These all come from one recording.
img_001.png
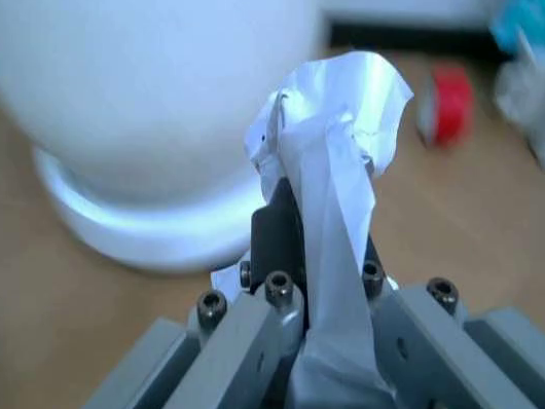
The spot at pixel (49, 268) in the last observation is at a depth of 0.46 meters.
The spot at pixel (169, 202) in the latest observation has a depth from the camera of 0.35 meters.
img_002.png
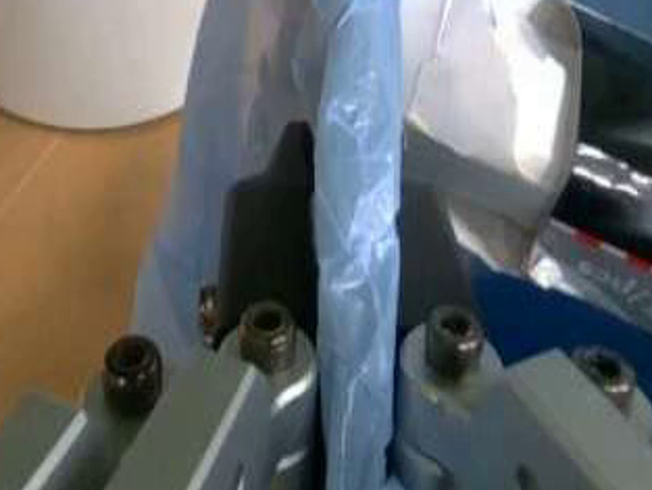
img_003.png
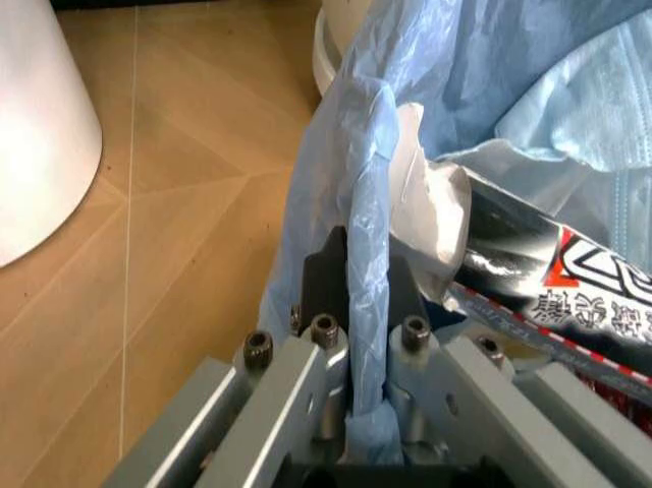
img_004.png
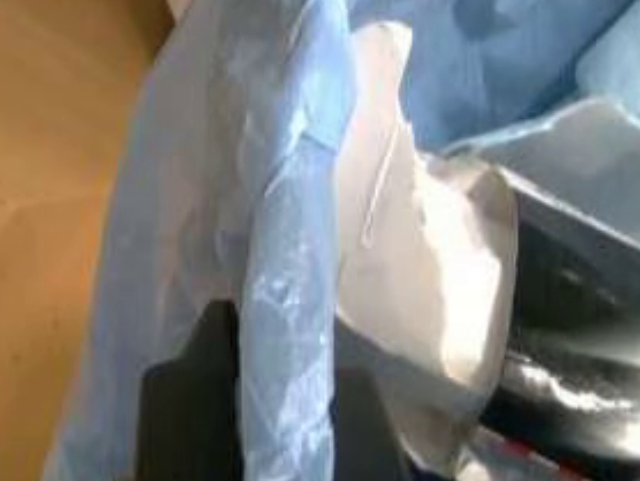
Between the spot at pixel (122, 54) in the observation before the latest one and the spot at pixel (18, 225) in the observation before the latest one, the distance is 0.37 meters.
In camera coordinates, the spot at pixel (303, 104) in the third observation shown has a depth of 0.69 meters.
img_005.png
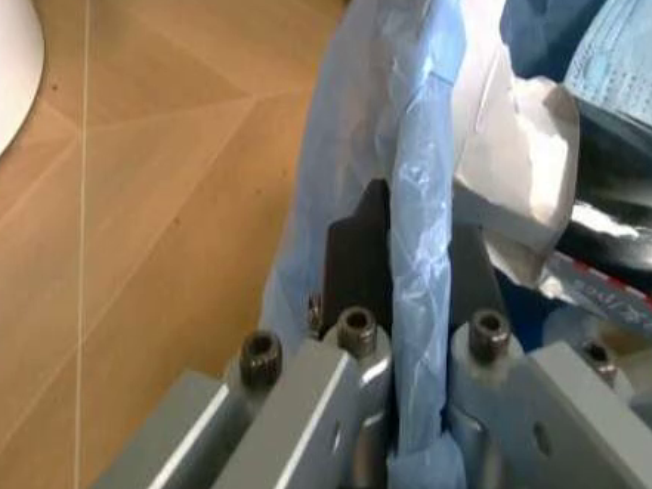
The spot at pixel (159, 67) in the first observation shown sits 0.25 meters from the camera.
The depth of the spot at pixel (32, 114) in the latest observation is 0.57 meters.
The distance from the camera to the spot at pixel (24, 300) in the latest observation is 0.49 meters.
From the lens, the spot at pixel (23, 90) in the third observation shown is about 0.40 meters away.
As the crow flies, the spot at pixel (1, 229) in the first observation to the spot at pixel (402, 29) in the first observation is 0.80 meters.
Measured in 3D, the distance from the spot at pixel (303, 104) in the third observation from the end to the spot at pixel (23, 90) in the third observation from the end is 0.44 meters.
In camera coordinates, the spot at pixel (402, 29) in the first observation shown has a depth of 0.72 meters.
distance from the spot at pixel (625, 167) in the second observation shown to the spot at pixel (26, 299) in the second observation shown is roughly 0.44 meters
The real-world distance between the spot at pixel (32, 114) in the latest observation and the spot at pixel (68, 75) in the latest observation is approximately 0.05 meters.
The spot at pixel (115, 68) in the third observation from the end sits 0.67 meters from the camera.
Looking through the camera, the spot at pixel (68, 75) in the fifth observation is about 0.59 meters away.
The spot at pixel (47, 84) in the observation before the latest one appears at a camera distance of 0.63 meters.
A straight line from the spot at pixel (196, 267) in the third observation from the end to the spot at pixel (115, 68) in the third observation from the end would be 0.41 meters long.
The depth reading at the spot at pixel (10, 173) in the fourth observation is 0.57 meters.
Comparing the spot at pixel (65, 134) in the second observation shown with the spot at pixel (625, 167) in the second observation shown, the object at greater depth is the spot at pixel (65, 134) in the second observation shown.
